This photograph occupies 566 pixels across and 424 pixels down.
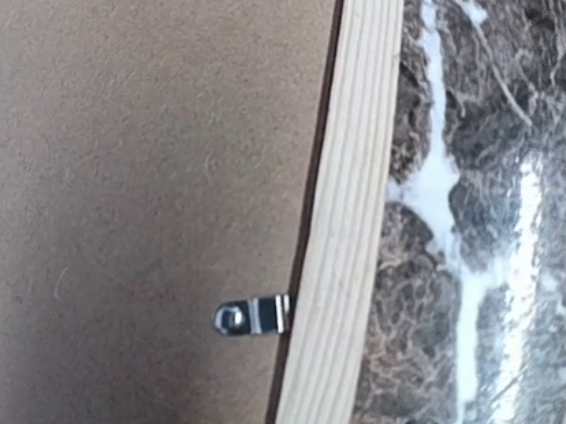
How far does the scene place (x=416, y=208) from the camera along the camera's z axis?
112mm

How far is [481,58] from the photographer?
118 millimetres

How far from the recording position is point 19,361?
0.346 feet

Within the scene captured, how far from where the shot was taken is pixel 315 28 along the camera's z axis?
4.56 inches

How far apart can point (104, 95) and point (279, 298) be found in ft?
0.24

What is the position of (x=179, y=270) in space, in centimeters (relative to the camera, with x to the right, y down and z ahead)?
(-2.4, 1.3, 10.6)

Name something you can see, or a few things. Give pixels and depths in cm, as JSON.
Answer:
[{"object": "metal clip", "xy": [252, 315], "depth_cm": 10.1}, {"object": "tan rail", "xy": [347, 192], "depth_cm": 10.5}]

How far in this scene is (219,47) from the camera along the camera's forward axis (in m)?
0.12

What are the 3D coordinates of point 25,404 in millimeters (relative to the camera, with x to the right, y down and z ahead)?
(-67, 49, 102)

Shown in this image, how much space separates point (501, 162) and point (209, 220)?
74 millimetres

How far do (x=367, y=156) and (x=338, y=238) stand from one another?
2.0cm

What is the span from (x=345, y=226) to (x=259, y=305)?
2.6 cm

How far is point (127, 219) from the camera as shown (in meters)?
0.11

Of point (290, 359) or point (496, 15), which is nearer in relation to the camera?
point (290, 359)

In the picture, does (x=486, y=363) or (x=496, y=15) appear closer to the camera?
(x=486, y=363)

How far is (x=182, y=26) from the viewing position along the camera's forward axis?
0.401 feet

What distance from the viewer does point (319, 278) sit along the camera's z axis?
101 millimetres
